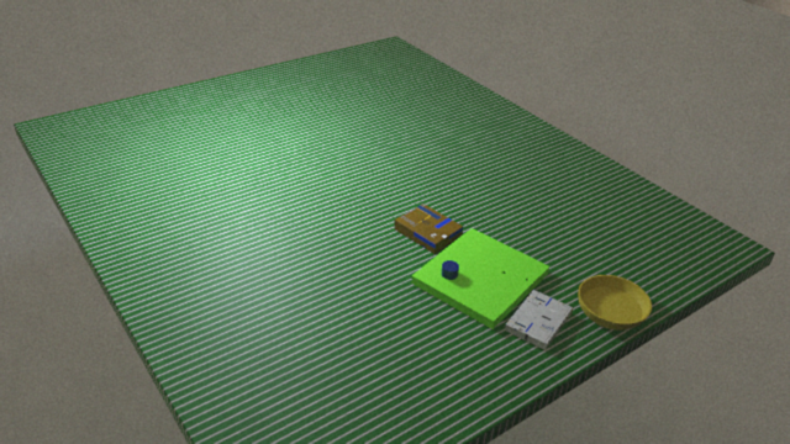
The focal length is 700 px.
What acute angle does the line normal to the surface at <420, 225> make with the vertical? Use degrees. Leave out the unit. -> 1
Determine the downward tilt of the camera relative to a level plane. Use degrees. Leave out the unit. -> 36
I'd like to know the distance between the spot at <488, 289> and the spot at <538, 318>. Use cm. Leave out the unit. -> 8.7
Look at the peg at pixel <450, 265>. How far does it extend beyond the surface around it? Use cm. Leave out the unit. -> 1.6
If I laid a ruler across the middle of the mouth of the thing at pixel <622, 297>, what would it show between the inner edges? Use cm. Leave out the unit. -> 10.0
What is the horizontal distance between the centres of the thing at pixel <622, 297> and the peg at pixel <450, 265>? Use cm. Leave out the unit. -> 24.2
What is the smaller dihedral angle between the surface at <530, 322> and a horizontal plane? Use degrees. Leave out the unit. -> 0
